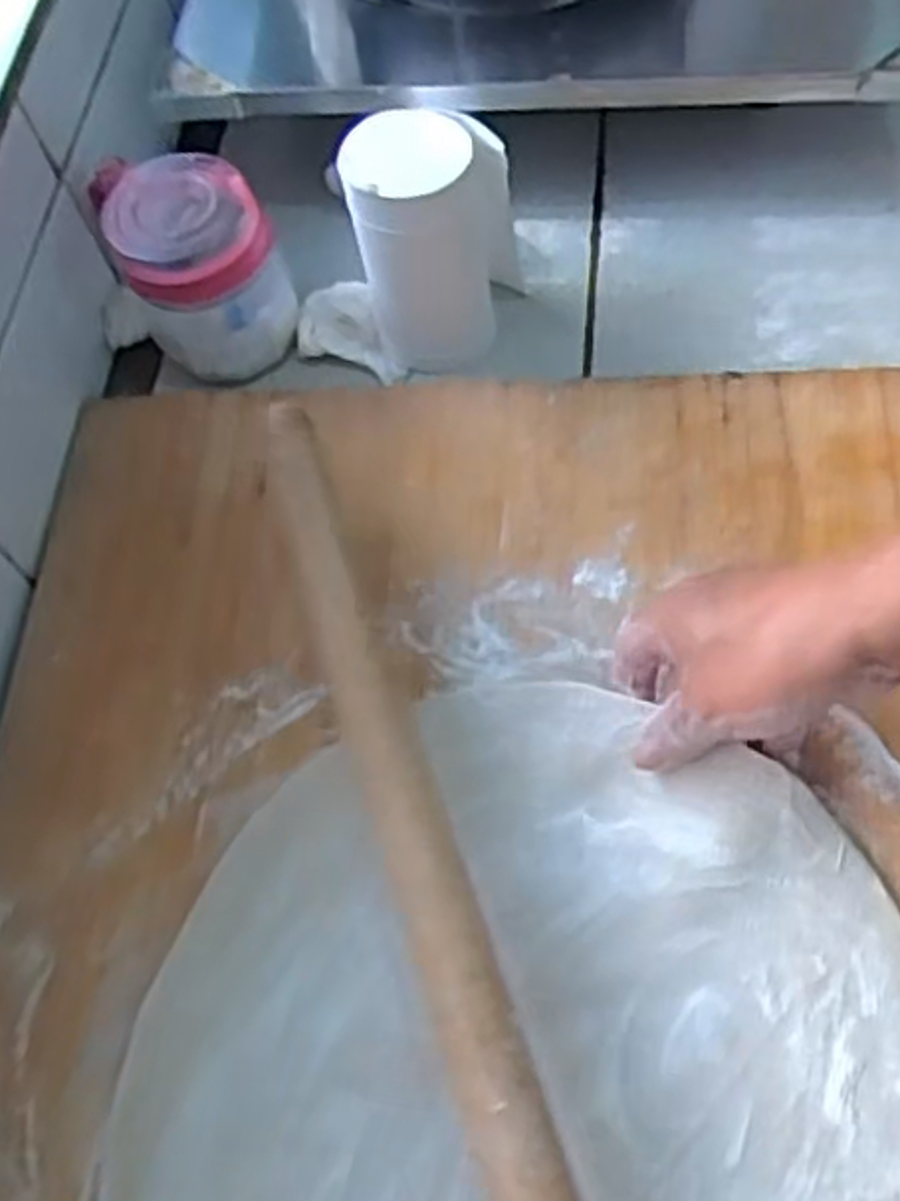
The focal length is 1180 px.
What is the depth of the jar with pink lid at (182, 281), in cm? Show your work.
Edge pixels: (197, 152), (197, 378)
Actual span ≈ 12.3 cm
Apparent span = 378 - 152 = 226 px
Depth = focal length · actual span / apparent span = 1180 · 12.3 / 226 = 64.2 cm
